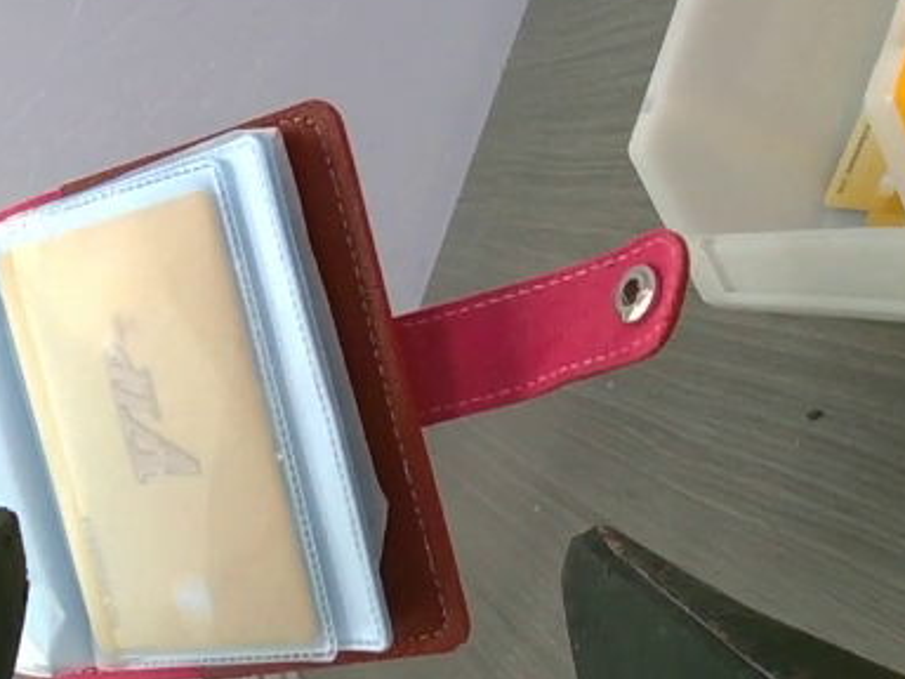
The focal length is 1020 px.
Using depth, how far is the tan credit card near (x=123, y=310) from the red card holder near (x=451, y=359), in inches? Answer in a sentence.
The actual distance between the tan credit card near (x=123, y=310) and the red card holder near (x=451, y=359) is close to 2.4 inches.
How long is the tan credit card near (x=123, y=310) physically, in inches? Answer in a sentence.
At full length, the tan credit card near (x=123, y=310) measures close to 3.2 inches.
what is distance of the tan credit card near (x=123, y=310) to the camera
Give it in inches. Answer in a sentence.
Relative to the camera, the tan credit card near (x=123, y=310) sits at a depth of 7.4 inches.
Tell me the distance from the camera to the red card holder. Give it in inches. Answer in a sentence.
Judging by eye, the red card holder is 7.1 inches from the camera.
